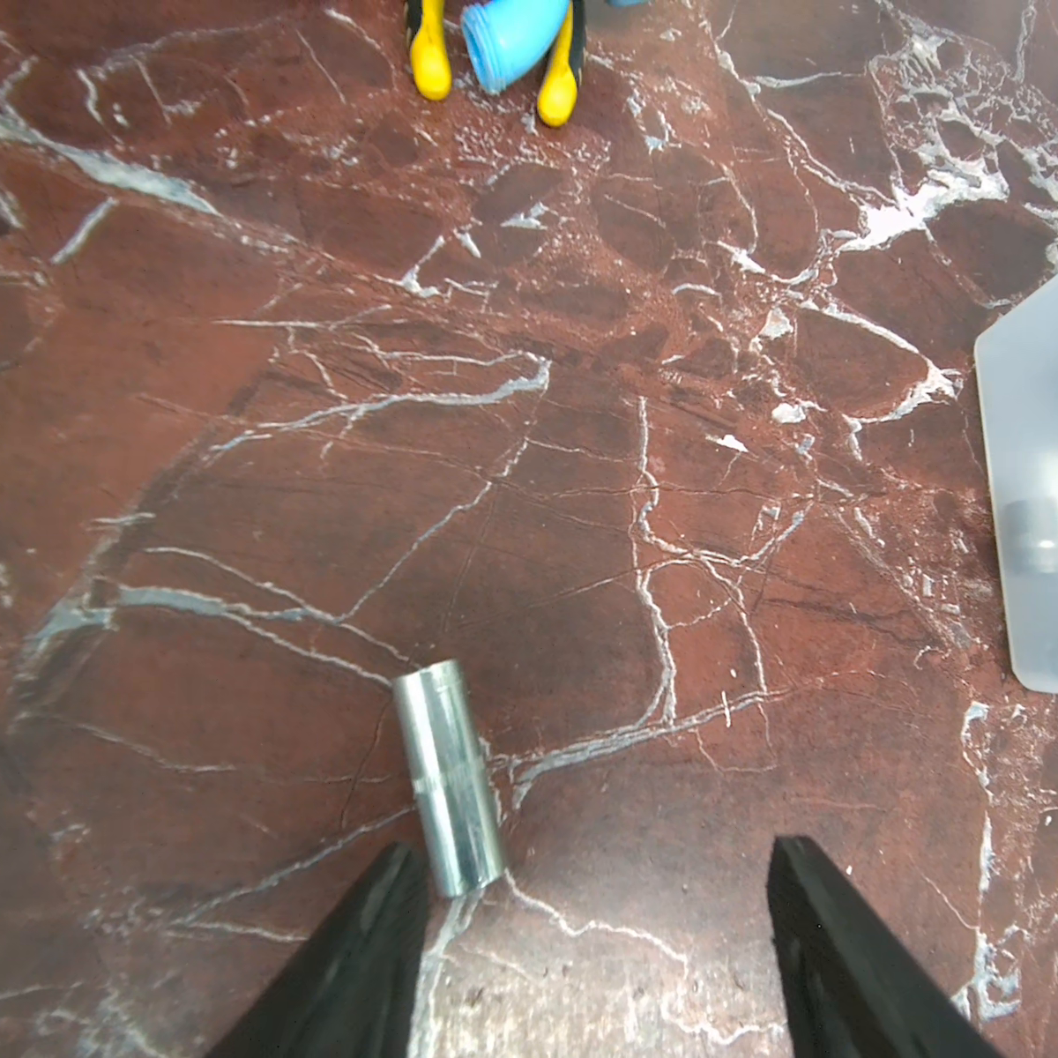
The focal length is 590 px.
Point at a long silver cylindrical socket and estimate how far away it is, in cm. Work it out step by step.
Position in the image: (443, 747)
Endpoints: (414, 787), (486, 771)
Size in pixels = √((486 − 414)² + (787 − 771)²) = 74 px
Actual size ≈ 1.6 cm
Distance = focal length × actual size ÷ size in pixels = 590 × 1.6 ÷ 74 = 12.8 cm
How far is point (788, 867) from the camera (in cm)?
8.5
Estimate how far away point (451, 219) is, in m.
0.183
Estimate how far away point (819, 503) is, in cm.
20.3
